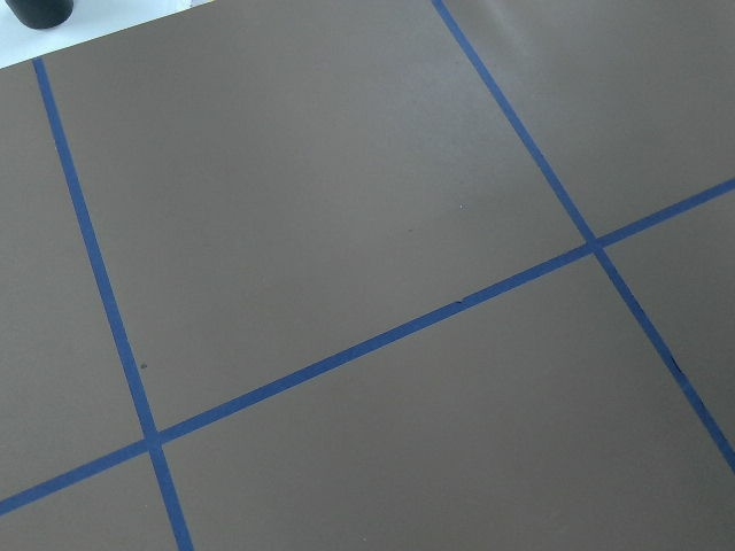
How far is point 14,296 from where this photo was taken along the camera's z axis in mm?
449

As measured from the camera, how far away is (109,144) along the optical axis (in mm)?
499

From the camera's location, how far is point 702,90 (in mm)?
538

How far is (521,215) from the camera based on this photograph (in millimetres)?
487

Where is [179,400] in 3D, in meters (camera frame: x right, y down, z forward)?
(-0.150, 0.098, 0.425)

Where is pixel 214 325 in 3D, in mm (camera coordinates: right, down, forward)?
(-128, 40, 446)

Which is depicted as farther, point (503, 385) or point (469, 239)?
point (469, 239)

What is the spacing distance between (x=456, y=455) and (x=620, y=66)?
0.424 m

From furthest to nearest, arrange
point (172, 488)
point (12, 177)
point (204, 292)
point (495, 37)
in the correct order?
point (495, 37)
point (12, 177)
point (204, 292)
point (172, 488)

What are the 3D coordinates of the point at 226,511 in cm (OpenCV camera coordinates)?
(-10.5, 17.5, 39.9)

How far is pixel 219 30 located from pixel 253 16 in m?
0.038

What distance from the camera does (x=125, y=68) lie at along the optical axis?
528 millimetres

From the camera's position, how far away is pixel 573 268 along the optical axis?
0.471m

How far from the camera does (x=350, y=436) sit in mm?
420

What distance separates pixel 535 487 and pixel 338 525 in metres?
0.154

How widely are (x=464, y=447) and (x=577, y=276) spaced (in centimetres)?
18.0

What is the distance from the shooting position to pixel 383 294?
0.459 meters

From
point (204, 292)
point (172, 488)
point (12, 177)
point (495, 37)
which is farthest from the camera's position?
point (495, 37)

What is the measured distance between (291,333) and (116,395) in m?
0.146

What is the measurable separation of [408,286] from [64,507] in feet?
1.036

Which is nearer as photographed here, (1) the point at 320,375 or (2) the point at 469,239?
(1) the point at 320,375

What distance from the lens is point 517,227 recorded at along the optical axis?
1.582 feet

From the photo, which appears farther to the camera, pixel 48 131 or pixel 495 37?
pixel 495 37
